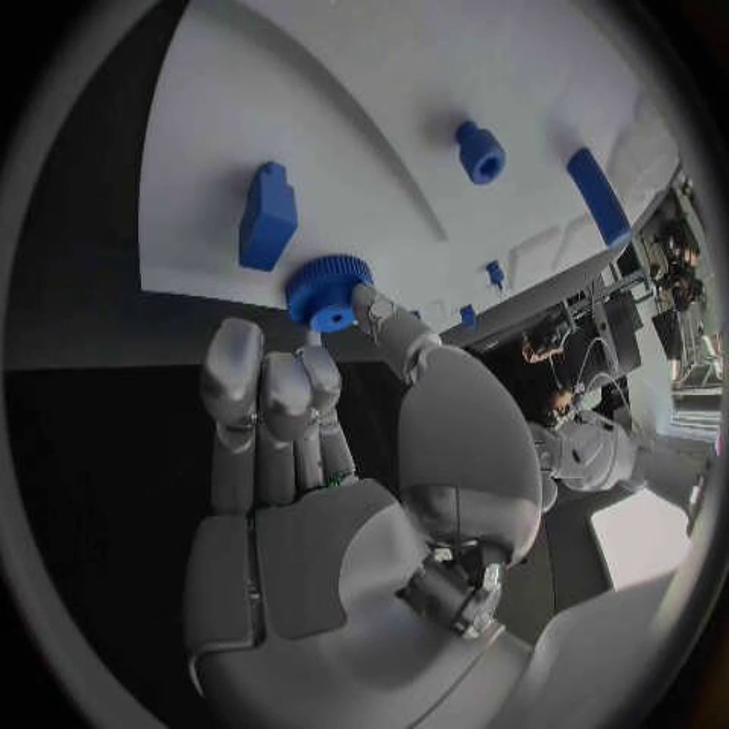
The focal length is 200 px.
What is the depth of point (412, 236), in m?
0.111
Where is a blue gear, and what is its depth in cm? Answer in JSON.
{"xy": [319, 295], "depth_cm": 11.9}
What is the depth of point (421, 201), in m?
0.088
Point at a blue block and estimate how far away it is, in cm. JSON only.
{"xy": [269, 220], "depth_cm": 4.8}
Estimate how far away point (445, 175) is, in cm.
7.1
